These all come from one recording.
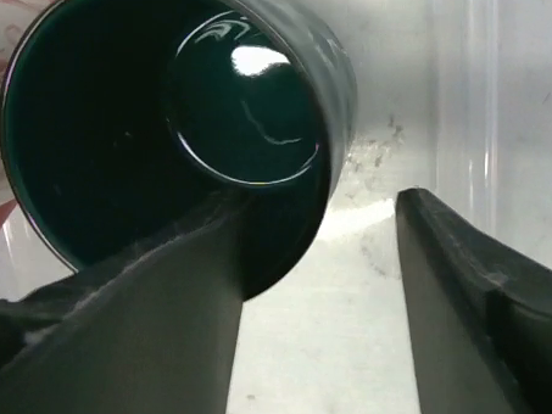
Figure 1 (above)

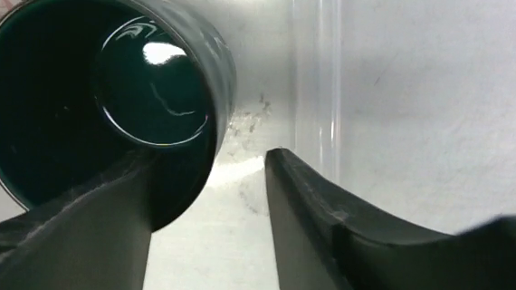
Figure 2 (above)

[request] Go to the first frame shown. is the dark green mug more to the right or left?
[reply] Left
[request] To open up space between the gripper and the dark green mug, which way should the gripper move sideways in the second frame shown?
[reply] Right
